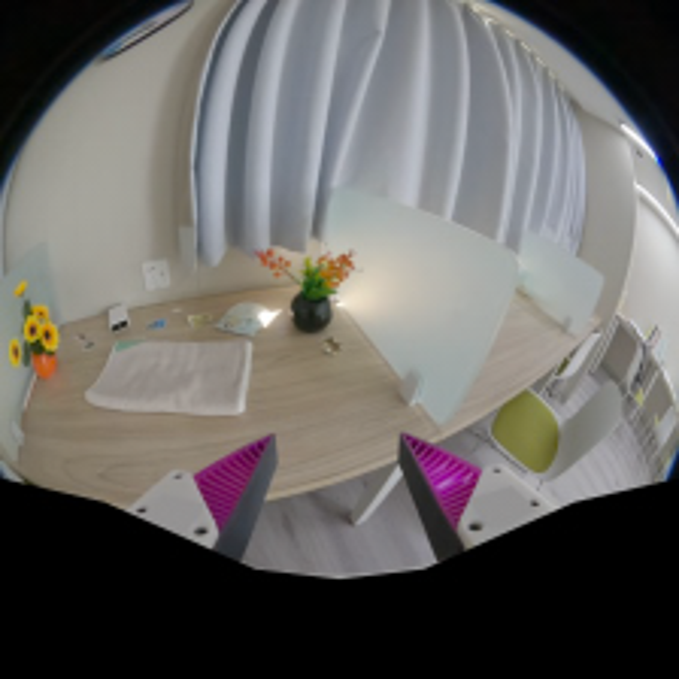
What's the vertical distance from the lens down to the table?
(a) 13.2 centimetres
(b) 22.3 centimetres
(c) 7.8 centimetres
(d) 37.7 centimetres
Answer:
d
